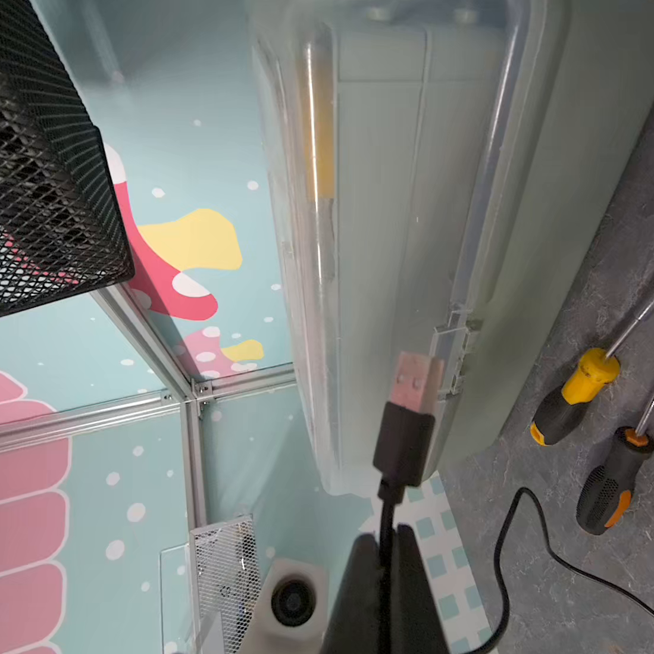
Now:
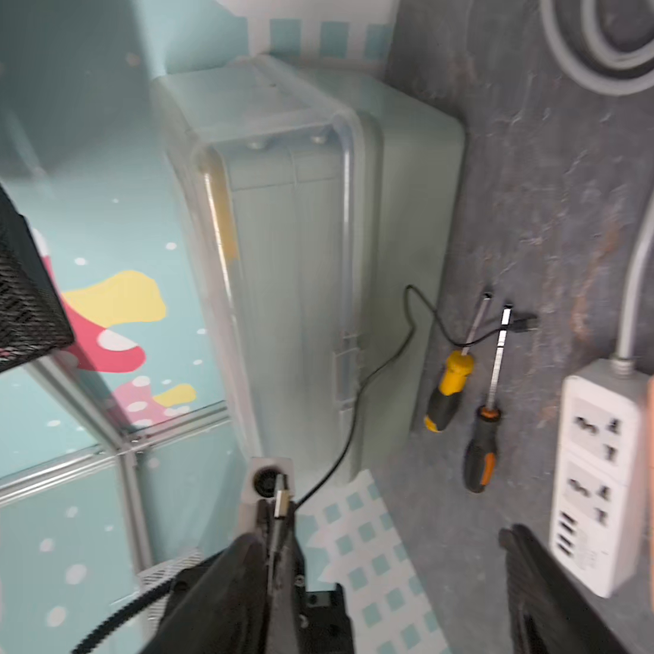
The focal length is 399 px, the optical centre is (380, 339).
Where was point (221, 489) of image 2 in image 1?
[279, 454]
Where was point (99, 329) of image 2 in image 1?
[173, 272]
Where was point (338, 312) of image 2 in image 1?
[449, 277]
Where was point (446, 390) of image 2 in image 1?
[570, 397]
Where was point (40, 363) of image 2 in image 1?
[114, 300]
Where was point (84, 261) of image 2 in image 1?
[161, 193]
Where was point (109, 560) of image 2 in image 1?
[167, 505]
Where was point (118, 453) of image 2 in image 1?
[184, 400]
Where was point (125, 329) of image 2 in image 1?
[199, 275]
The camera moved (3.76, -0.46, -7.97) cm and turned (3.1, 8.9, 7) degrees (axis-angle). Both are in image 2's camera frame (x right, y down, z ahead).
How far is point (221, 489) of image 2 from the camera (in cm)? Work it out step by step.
Same point in image 1: (279, 454)
Lens distortion: small, but non-square pixels can throw off triangulation
Estimated depth ≈ 79.5 cm
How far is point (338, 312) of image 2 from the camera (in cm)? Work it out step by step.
Same point in image 1: (449, 277)
Lens distortion: small
Without the rotation = (449, 277) rotated by (-3.1, -8.9, -7) degrees = (380, 296)
Parallax in x = 380 - 338 = 42 px
Pixels from centre = 380 - 380 = 0 px
Depth = (focal length × move right - pixels from centre × move ahead) / parallax = (399 × 3.76 - 0 × (-7.97)) / 42 = (1500.24 - 0) / 42 = 1500.24 / 42 = 35.7 cm
